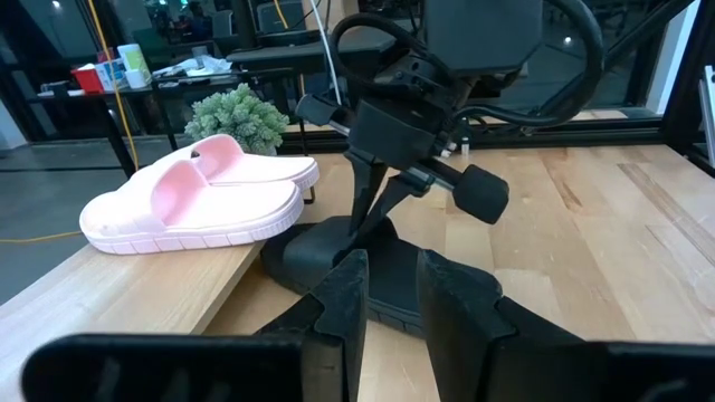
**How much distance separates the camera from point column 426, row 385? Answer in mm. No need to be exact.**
259

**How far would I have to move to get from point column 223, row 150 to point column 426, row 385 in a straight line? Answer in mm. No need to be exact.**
372

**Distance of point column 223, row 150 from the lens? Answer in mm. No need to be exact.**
474

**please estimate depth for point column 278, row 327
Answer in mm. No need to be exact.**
63

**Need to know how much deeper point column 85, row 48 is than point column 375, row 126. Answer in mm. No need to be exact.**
3168

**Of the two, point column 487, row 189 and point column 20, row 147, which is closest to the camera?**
point column 487, row 189

